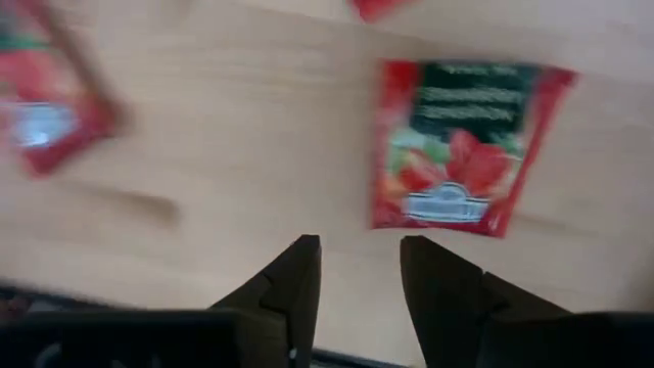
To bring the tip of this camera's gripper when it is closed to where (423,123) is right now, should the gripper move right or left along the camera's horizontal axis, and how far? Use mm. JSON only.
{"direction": "right", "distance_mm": 28}

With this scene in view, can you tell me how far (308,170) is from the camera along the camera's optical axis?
6.16 inches

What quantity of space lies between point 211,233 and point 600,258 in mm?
203

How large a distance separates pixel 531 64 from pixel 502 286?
9.5cm

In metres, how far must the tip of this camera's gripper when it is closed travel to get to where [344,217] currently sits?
0.06

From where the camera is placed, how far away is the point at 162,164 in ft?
0.54

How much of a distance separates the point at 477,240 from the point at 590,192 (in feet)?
0.17

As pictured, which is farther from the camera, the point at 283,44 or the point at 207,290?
the point at 207,290

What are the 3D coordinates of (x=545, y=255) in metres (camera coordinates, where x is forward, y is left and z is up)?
(0.164, -0.109, -0.035)

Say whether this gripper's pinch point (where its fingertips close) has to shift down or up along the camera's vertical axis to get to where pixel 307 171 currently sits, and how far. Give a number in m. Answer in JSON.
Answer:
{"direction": "up", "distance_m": 0.025}

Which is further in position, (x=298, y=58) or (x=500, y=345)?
(x=298, y=58)

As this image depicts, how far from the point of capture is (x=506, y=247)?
16.5 cm

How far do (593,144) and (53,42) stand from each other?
0.23 meters

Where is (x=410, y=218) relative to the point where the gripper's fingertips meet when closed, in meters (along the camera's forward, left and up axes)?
(0.048, -0.028, 0.003)

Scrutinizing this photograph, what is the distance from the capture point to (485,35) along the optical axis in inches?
4.70

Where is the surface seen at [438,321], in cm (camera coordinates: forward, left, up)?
(7.6, -2.6, -3.2)

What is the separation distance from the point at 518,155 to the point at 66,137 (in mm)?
209

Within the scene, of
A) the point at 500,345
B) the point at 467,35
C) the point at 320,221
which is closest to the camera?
the point at 500,345

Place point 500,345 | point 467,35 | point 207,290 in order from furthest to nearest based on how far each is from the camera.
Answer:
1. point 207,290
2. point 467,35
3. point 500,345

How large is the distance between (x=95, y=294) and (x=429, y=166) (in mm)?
238

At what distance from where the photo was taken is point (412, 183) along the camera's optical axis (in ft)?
0.49

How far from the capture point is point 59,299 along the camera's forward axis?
23.4 cm

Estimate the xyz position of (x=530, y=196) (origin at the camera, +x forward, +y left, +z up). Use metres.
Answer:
(0.149, -0.092, -0.005)

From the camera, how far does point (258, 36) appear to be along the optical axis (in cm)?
12.9

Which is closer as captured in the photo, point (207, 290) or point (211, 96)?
point (211, 96)

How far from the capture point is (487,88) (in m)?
0.13

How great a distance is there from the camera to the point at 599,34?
0.377 feet
